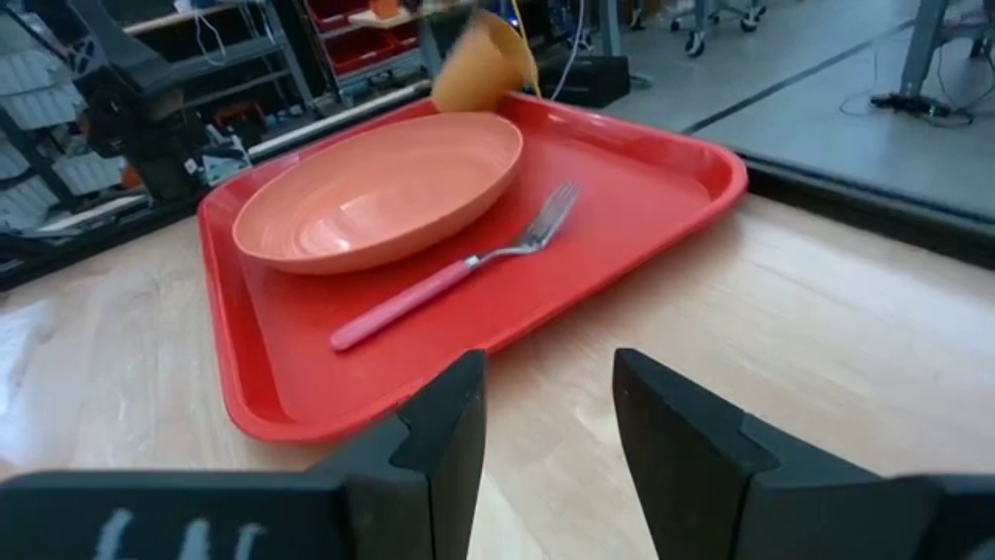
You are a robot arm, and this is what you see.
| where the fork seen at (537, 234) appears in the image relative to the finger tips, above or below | above |
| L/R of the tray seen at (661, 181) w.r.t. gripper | right |
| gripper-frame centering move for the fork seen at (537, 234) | 1.5 centimetres right / 3.4 centimetres down |
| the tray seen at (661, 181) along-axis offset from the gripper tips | 28.3 centimetres |
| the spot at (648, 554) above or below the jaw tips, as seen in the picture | below |
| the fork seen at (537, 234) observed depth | 34.4 centimetres |
